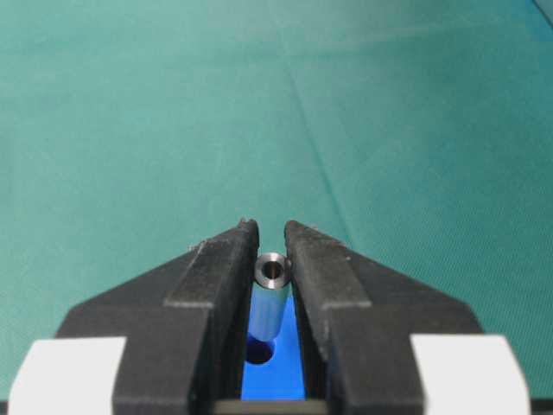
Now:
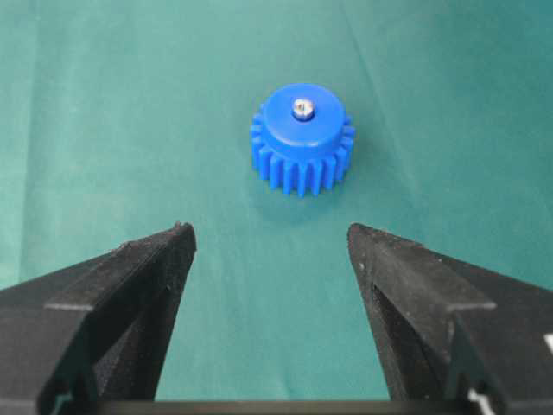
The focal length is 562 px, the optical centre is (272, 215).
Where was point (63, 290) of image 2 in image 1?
on the gripper
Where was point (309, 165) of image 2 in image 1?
out of view
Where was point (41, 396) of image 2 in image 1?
on the gripper
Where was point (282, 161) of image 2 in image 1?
out of view
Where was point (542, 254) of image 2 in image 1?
out of view
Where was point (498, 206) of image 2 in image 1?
out of view
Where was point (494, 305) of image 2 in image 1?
on the gripper
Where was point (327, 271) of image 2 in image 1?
out of view
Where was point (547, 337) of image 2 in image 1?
on the gripper
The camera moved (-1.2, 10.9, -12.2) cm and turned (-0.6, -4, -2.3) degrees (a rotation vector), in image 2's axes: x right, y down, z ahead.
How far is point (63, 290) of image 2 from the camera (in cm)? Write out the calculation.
Same point in image 1: it moves with the camera, so can't triangulate
Estimated depth ≈ 9.7 cm
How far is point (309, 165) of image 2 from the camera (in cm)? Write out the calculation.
Same point in image 1: out of view, so can't triangulate
Estimated depth ≈ 33.5 cm
